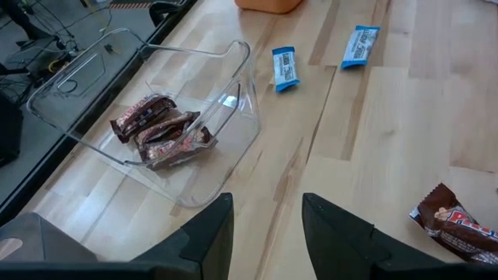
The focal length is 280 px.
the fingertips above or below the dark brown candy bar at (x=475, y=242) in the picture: Above
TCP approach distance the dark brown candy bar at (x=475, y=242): 72 mm
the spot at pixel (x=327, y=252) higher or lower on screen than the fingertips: Lower
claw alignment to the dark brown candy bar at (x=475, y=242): Right by 160 mm, down by 73 mm
